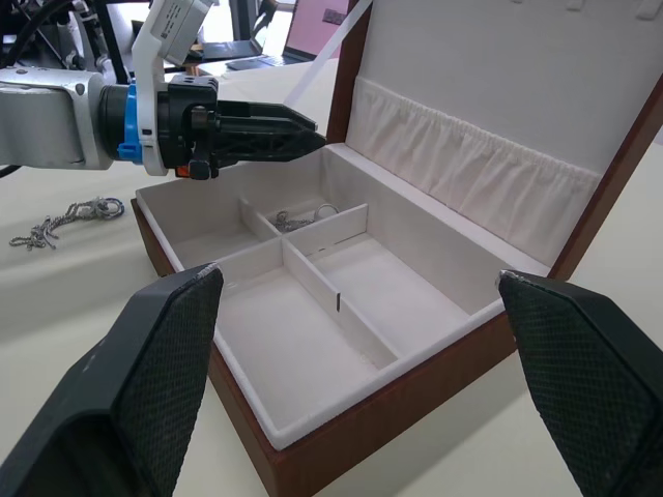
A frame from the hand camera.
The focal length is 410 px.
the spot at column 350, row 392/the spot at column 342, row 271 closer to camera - the spot at column 350, row 392
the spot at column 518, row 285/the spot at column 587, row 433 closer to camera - the spot at column 587, row 433
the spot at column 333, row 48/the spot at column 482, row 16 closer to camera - the spot at column 482, row 16
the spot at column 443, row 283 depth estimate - 28.6 centimetres
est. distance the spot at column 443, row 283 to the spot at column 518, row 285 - 19.5 centimetres
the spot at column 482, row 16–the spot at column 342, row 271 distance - 19.2 centimetres
